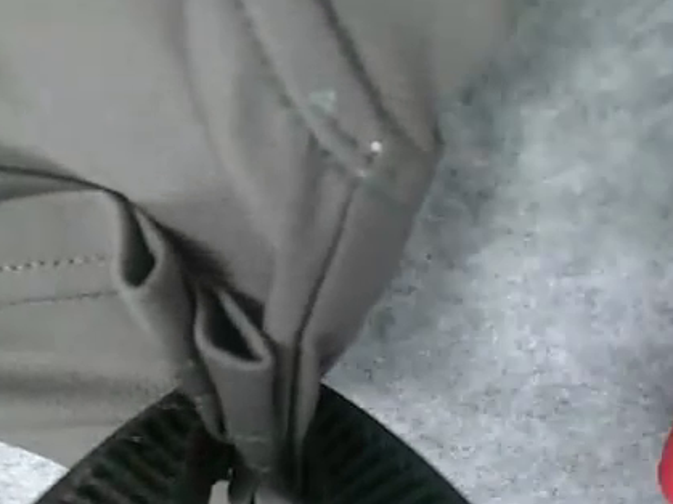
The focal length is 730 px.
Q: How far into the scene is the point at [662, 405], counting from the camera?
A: 15 cm.
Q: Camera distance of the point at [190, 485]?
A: 10 cm.
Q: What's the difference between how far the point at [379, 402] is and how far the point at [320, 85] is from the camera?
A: 5 cm.
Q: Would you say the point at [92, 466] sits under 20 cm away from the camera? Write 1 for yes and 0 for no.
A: 1
